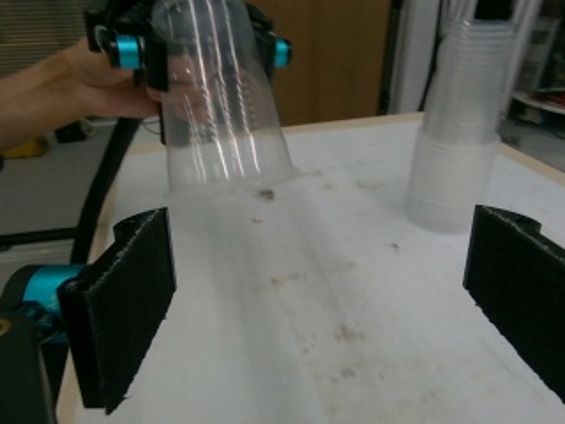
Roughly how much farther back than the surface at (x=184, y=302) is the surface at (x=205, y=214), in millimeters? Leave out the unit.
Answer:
110
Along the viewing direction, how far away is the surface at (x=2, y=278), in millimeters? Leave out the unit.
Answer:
1285
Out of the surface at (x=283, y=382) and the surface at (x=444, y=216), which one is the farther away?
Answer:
surface at (x=444, y=216)
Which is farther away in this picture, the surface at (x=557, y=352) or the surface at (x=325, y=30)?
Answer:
surface at (x=325, y=30)
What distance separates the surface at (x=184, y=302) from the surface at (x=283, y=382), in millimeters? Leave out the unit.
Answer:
103
